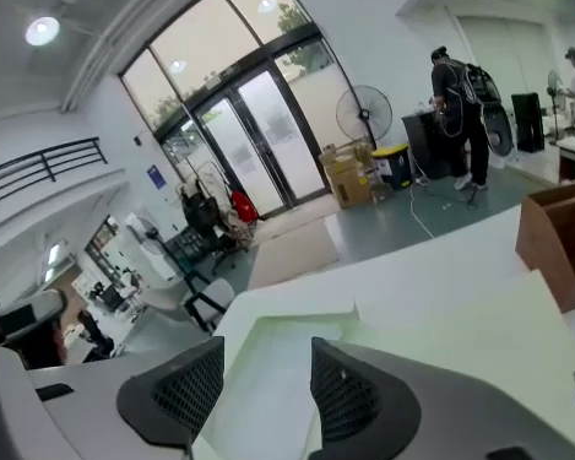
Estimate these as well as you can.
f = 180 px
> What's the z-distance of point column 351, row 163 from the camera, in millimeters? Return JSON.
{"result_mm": 2415}
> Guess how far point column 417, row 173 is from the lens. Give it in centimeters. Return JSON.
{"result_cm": 244.2}
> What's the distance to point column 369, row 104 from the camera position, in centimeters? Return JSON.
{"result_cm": 233.4}
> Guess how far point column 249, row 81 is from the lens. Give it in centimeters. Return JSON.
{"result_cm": 269.5}
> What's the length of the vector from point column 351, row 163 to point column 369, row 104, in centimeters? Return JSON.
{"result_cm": 95.5}
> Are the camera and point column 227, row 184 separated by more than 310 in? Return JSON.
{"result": false}
